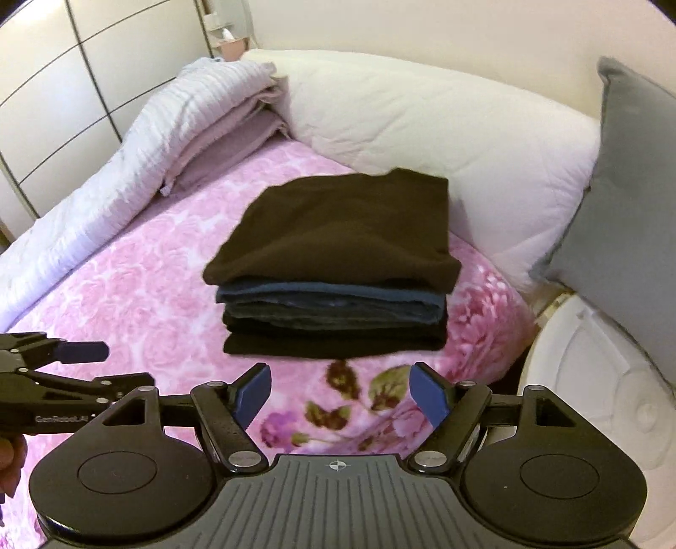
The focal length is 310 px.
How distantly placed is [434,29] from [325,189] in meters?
0.455

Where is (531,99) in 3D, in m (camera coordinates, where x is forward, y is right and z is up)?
(0.363, 0.328, 0.311)

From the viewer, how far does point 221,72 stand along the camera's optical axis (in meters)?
0.682

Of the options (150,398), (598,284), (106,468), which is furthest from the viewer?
(598,284)

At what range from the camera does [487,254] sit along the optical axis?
508mm

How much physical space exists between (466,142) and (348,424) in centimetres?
46.8

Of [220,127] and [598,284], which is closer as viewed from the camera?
[598,284]

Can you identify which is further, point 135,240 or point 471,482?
point 135,240

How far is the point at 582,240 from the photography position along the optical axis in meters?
0.379

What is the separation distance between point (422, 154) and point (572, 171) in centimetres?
26.8

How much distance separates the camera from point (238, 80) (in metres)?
0.673

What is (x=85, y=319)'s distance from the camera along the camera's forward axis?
57.9 centimetres

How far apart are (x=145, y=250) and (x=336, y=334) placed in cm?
54.4

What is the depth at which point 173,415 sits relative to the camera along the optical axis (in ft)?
0.256

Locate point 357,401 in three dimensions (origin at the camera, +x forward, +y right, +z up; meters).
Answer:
(0.397, 0.038, -0.145)

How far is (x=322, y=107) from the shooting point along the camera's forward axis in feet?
2.219

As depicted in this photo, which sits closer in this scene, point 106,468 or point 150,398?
point 106,468

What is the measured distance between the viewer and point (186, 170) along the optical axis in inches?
30.50

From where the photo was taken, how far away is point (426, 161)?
1.687 feet

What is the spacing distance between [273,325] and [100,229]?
0.640 m

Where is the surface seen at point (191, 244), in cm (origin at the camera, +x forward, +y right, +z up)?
(64.9, -30.3, 10.3)

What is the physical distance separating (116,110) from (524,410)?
7.197 feet

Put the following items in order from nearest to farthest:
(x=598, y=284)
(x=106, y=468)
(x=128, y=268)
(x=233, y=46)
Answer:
(x=106, y=468)
(x=598, y=284)
(x=128, y=268)
(x=233, y=46)
